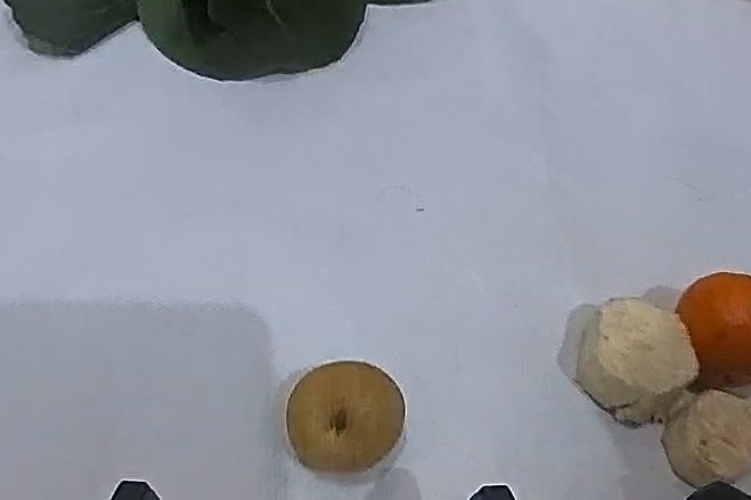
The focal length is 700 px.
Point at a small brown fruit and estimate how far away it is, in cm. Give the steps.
Location: (348, 410)
Edges: (286, 417), (403, 417)
Size in the image = 403 - 286 = 117 px
Actual size: about 2.4 cm
Depth = focal length * actual size / size in the image = 700 * 2.4 / 117 = 14.4 cm
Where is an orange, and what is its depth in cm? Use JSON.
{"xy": [733, 318], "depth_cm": 15.2}
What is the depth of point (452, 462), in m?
0.16
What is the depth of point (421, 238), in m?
0.19
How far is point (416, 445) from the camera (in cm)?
16.1
